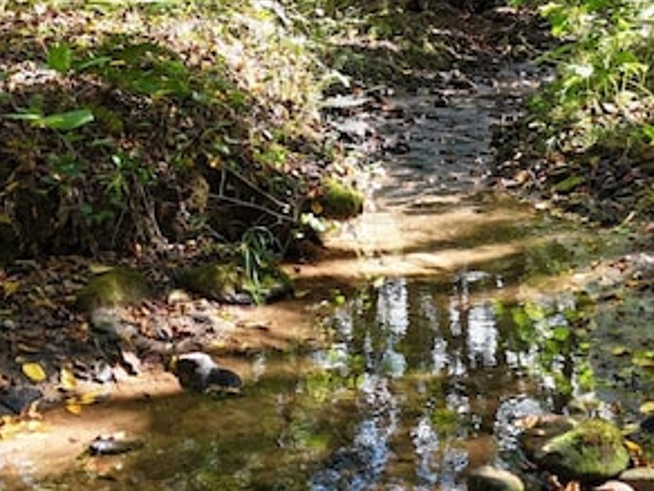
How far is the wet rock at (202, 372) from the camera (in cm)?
532.0
